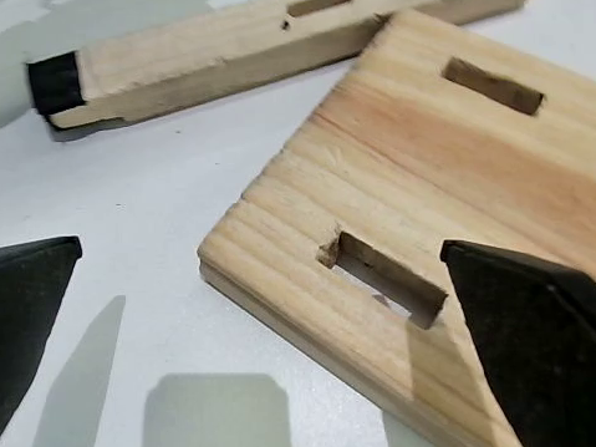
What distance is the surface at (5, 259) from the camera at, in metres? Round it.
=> Its depth is about 0.07 metres.
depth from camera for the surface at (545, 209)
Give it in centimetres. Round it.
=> It's about 13 centimetres away.
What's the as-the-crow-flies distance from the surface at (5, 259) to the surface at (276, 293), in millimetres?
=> About 68 millimetres.
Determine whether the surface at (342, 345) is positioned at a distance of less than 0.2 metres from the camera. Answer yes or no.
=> yes
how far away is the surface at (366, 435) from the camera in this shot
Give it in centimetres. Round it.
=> Estimated at 11 centimetres.
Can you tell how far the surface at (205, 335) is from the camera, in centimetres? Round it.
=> Its depth is about 12 centimetres.
